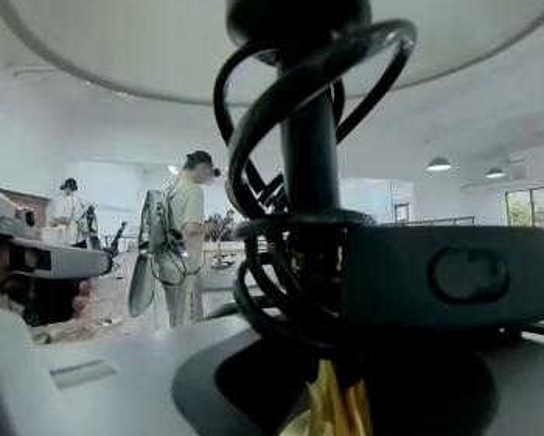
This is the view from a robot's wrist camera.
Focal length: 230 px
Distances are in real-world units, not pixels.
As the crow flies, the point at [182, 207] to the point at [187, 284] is forty-nine centimetres.
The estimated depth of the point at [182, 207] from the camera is one hundred fifty-eight centimetres.
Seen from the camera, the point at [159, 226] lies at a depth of one hundred fifty-two centimetres.
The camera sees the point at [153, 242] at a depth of one hundred fifty-two centimetres.
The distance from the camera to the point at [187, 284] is one hundred sixty-one centimetres.
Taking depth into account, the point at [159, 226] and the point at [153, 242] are ten centimetres apart.
